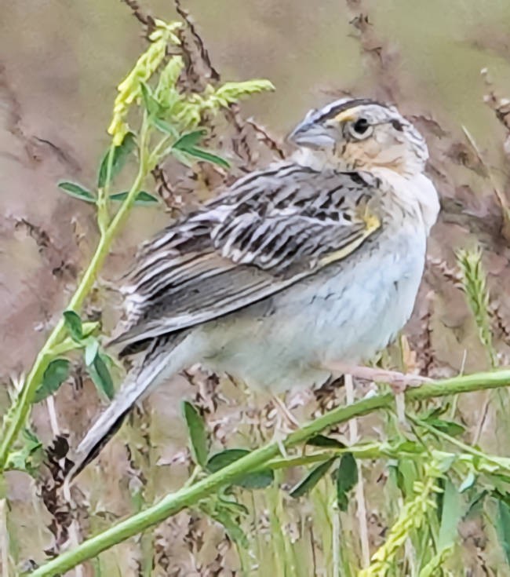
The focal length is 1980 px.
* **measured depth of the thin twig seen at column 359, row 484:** 17.4 inches
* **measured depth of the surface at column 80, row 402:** 18.7 inches
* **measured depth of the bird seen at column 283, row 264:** 16.5 inches
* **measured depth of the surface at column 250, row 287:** 16.3 inches
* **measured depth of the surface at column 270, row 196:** 17.0 inches
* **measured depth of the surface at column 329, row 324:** 16.3 inches
